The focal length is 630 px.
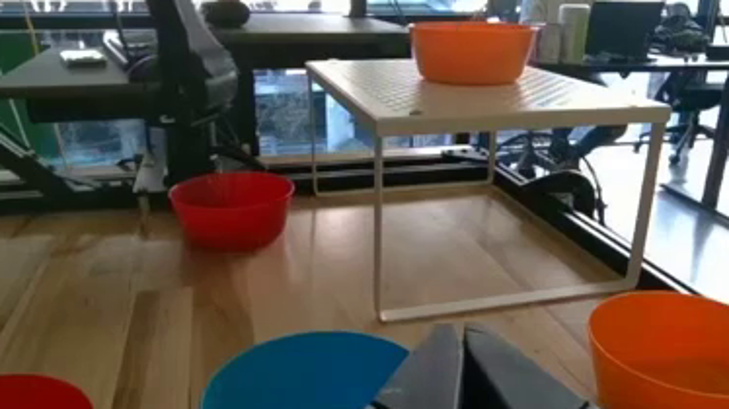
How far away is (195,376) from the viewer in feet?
1.376

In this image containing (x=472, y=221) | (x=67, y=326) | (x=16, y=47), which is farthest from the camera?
(x=16, y=47)

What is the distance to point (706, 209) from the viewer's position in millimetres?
2896

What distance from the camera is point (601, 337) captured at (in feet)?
1.278

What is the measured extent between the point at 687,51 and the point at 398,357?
2.836m

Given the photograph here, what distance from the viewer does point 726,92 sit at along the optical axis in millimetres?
2817

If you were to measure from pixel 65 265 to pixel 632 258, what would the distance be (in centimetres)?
48.9

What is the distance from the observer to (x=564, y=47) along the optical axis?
2.471 meters

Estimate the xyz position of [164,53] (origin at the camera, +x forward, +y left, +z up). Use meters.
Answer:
(0.688, 0.203, 0.154)

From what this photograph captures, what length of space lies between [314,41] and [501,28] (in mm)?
753

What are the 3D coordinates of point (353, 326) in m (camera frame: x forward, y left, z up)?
(0.477, 0.007, -0.090)

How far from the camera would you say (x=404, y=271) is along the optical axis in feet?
1.844

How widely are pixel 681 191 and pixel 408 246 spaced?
292.4 cm

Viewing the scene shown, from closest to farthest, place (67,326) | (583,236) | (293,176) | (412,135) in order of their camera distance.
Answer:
(412,135), (67,326), (583,236), (293,176)

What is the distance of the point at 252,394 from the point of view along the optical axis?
35.4cm

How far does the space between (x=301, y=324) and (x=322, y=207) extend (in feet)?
0.839

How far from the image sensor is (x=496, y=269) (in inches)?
22.19

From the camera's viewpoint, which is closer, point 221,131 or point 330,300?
point 330,300

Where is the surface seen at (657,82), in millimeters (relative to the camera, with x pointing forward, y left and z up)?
(2864, -1321, 547)

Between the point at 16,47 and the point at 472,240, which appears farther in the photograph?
the point at 16,47

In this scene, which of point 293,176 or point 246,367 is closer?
point 246,367

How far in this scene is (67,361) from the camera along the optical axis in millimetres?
438

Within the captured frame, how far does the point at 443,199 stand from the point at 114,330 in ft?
1.302
